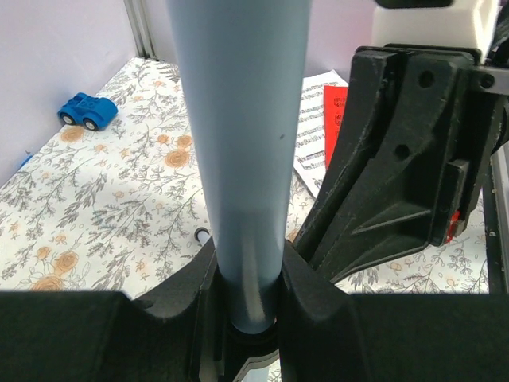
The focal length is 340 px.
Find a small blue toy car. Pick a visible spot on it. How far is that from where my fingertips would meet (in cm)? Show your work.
Where the fingertips would meet: at (251, 237), depth: about 14.9 cm
Small blue toy car: at (87, 111), depth: about 58.9 cm
Ahead = object depth - fingertip depth = 58.9 - 14.9 = 44.0 cm
Right of the fingertips: about -29.1 cm
Down from the fingertips: about -16.3 cm
Distance = sqrt(ahead^2 + right^2 + down^2) = sqrt(44.0^2 + (-29.1)^2 + (-16.3)^2) = 55.2 cm
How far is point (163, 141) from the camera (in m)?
0.584
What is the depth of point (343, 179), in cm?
17.3
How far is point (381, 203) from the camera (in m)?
0.172
